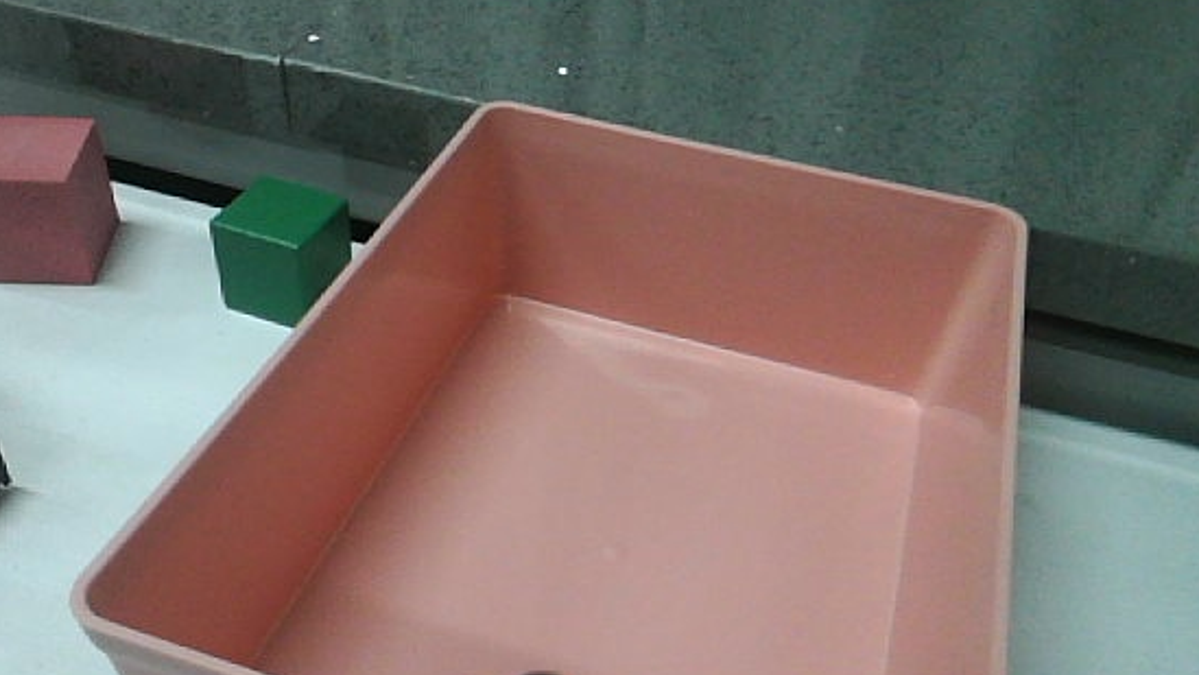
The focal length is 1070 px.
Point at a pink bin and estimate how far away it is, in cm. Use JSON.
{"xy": [645, 420], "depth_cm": 49.4}
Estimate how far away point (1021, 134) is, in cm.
51.3
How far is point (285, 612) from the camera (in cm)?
40.5
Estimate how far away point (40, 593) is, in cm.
41.3
